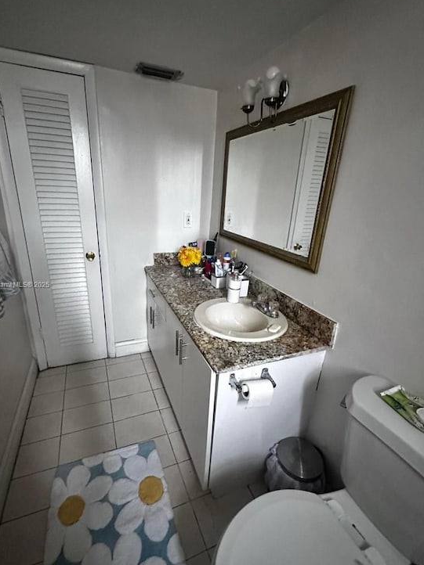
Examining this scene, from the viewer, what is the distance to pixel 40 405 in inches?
66.8

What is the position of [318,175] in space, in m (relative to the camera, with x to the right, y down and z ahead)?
(0.44, -0.45, 1.14)

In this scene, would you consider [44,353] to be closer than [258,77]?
No

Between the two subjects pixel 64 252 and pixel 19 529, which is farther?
pixel 64 252

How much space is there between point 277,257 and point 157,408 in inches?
49.4

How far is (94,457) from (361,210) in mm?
1753

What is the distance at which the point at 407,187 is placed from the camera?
33.5 inches

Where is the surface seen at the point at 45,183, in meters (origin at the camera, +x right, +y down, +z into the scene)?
(-1.06, -0.63, 1.61)

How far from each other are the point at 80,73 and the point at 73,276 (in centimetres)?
127

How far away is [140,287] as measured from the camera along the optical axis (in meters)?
2.09

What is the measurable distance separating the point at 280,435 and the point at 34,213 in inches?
76.0

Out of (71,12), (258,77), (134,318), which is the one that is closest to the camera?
(71,12)

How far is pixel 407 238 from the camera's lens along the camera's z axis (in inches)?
34.0

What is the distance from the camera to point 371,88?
0.92m

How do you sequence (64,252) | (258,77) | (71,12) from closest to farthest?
(71,12) → (258,77) → (64,252)

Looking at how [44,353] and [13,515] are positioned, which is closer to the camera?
[13,515]

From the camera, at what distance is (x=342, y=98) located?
1.00 m

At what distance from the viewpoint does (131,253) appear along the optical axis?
1.97m

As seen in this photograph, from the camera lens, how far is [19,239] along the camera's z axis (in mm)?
1653

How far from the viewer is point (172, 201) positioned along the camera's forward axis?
1965 millimetres

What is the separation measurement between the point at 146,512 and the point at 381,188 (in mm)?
1637

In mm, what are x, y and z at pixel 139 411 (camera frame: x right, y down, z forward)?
(-489, 856, 1705)

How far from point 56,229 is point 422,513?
212 cm
